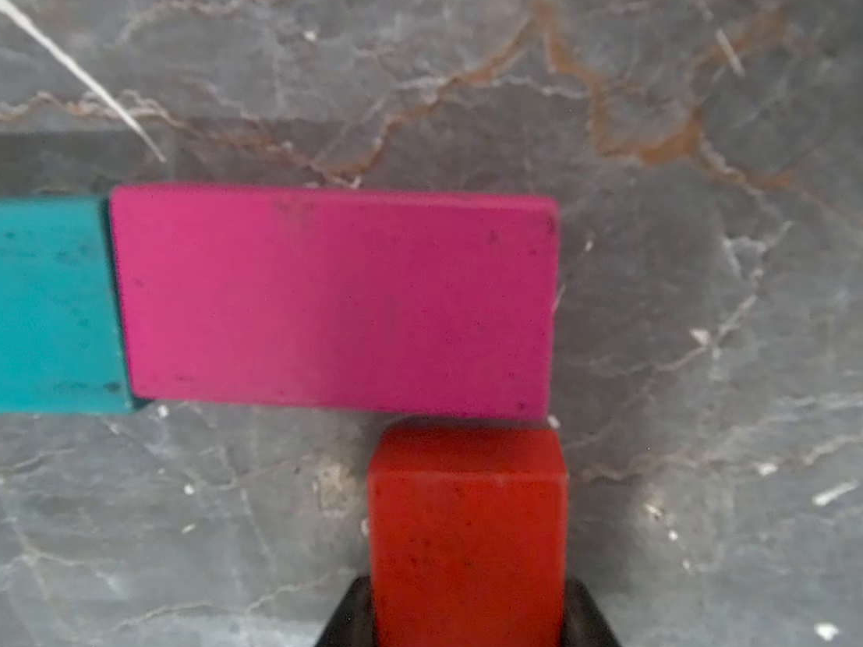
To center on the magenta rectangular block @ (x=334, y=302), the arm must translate left.
